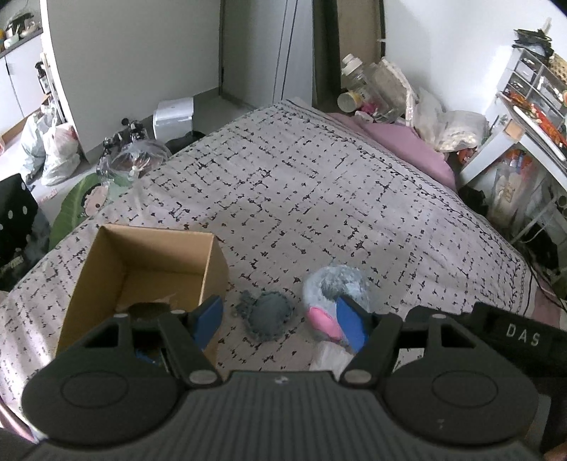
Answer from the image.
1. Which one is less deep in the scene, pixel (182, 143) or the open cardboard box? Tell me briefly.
Closer: the open cardboard box
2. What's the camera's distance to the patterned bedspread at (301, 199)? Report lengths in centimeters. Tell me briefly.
43.1 centimetres.
